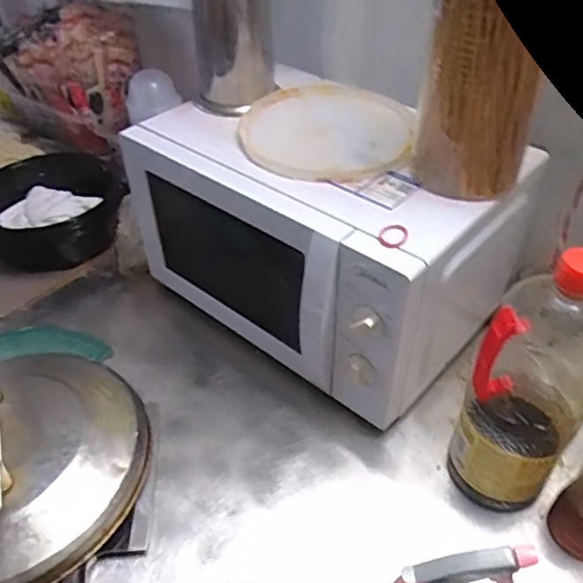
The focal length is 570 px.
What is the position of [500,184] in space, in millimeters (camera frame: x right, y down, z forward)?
(212, -109, 576)

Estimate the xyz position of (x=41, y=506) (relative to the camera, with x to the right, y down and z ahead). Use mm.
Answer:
(-243, 210, 555)

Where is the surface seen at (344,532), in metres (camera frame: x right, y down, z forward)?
(0.057, 0.258, 0.610)

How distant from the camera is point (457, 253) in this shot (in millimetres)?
569

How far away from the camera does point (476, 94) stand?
521mm

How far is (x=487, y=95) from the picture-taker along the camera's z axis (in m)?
0.518

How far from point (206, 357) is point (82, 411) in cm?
17.8

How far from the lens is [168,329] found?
0.787 metres

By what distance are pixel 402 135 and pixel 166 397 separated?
1.443 ft

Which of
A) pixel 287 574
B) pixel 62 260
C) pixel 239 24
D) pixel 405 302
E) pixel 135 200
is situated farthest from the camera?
pixel 62 260

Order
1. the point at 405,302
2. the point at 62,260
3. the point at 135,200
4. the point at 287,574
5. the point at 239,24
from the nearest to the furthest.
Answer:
the point at 405,302 → the point at 287,574 → the point at 239,24 → the point at 135,200 → the point at 62,260

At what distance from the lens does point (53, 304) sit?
33.83 inches

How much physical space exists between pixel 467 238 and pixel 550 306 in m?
0.129

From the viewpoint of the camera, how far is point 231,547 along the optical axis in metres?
0.586

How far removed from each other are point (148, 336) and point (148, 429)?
0.154m

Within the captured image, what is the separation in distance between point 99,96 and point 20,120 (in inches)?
11.16

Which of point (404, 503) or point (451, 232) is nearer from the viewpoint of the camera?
point (451, 232)

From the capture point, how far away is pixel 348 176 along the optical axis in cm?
61.1

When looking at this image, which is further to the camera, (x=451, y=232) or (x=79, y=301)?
(x=79, y=301)

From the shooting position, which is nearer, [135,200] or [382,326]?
[382,326]

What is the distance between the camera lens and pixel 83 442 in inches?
23.96

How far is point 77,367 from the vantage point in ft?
2.359

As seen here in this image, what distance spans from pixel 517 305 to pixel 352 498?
0.283 m
